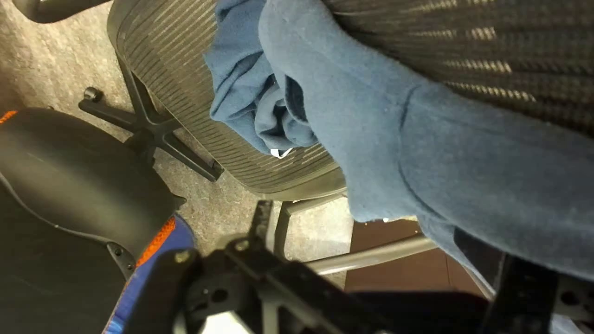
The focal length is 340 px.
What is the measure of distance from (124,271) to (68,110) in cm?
95.6

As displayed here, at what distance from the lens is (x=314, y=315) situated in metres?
0.079

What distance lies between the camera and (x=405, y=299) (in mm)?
93

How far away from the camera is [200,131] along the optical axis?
0.800m

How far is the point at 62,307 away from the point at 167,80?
1.617ft

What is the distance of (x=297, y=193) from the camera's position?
0.720m

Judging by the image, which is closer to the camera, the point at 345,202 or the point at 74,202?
the point at 74,202

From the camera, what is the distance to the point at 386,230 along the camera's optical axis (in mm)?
1347

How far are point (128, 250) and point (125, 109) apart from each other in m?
0.738

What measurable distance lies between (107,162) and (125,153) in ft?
0.200

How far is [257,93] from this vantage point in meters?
0.546

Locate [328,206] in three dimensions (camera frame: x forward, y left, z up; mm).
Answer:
(1467, -131, -169)

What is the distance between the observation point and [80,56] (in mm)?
1243

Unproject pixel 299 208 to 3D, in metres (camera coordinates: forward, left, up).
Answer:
(0.749, -0.003, -0.091)

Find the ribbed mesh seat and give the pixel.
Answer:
(162, 58)

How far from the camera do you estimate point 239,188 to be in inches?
58.94

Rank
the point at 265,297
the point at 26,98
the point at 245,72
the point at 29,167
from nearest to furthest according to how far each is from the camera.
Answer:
1. the point at 265,297
2. the point at 245,72
3. the point at 29,167
4. the point at 26,98

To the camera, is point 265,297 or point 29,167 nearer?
point 265,297
